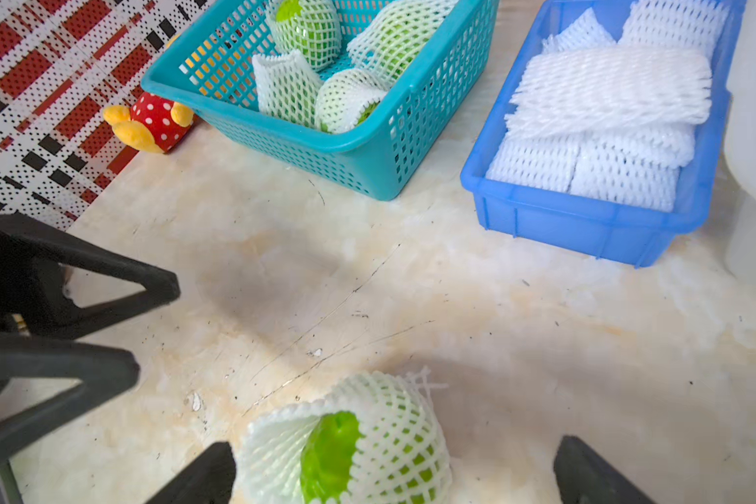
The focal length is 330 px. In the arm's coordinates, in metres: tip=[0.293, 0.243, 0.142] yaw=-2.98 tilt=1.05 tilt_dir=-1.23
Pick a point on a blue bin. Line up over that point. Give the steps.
Blue bin: pixel (628, 235)
Going straight down, the gripper lands at: (435, 477)
Offset right in the picture ≈ 0.122 m
Offset up in the picture ≈ 0.117 m
Picture right, in the arm's axes = (cos(yaw), sin(yaw)) = (cos(-2.98), sin(-2.98)) = (-0.987, -0.161)
Picture up, in the arm's axes = (-sin(yaw), cos(yaw)) = (0.161, -0.987)
Move = offset right * picture right + offset up * picture up = 0.122 * (-0.987, -0.161) + 0.117 * (0.161, -0.987) = (-0.102, -0.135) m
New position = tip + move = (0.293, 0.243) + (-0.102, -0.135) = (0.191, 0.108) m
Distance to move = sqrt((-0.102)^2 + (-0.135)^2) = 0.169 m
Lined up before moving (within 0.02 m)? 0.169 >= 0.02, so no
